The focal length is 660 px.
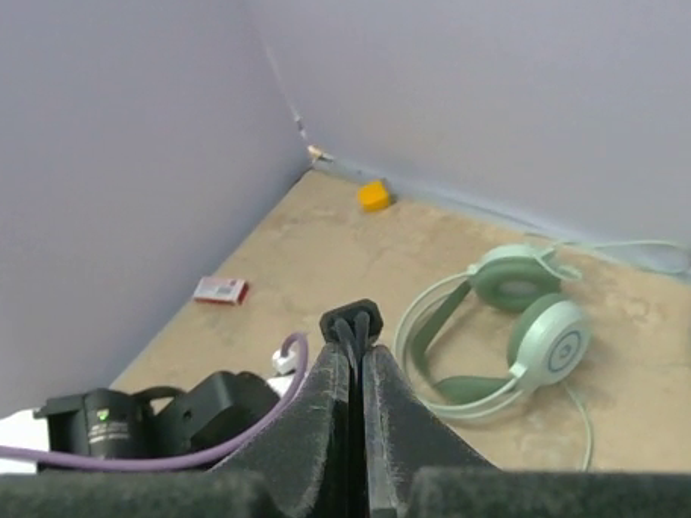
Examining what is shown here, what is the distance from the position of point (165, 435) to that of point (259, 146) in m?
0.66

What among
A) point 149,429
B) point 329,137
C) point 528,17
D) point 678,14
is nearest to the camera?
point 149,429

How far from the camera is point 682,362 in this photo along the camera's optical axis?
2.343ft

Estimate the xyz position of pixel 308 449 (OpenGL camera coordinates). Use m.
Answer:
(-0.005, -0.025, -0.085)

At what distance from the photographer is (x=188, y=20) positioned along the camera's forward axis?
90.4 cm

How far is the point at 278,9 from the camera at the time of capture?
0.94 metres

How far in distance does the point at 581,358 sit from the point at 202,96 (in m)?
0.63

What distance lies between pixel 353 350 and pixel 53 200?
31.34 inches

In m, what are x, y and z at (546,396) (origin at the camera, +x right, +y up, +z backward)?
(0.229, -0.156, -0.736)

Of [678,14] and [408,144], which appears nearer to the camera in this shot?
[678,14]

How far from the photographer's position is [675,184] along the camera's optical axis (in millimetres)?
719

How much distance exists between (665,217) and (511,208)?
0.21 m

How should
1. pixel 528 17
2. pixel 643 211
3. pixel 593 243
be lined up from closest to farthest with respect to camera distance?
pixel 528 17, pixel 643 211, pixel 593 243

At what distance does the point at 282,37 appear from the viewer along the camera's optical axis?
976mm

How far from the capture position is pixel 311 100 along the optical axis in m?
1.05

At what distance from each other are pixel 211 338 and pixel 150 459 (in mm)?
484

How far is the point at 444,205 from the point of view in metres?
0.98

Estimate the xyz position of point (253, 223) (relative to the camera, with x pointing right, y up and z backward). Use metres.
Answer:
(-0.152, 0.058, -1.105)

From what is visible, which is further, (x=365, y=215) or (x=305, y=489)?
(x=365, y=215)

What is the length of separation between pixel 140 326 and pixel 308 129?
0.42m

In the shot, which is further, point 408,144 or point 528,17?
point 408,144

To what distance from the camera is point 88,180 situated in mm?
864

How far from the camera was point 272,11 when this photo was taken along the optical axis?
0.95 metres
